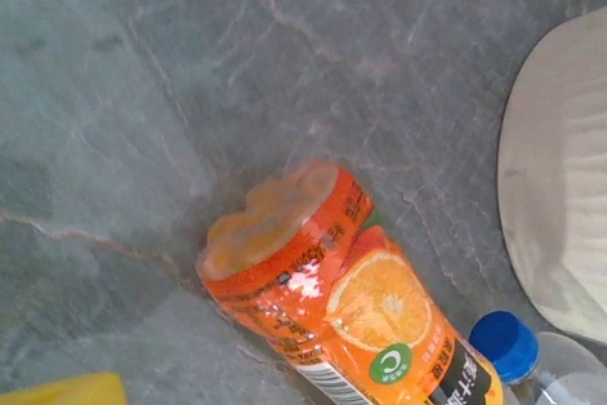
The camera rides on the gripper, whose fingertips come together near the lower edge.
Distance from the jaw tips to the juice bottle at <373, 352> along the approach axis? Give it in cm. 6.3 cm
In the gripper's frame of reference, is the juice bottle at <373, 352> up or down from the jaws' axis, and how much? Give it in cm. down: 5.0 cm
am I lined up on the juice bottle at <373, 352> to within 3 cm no
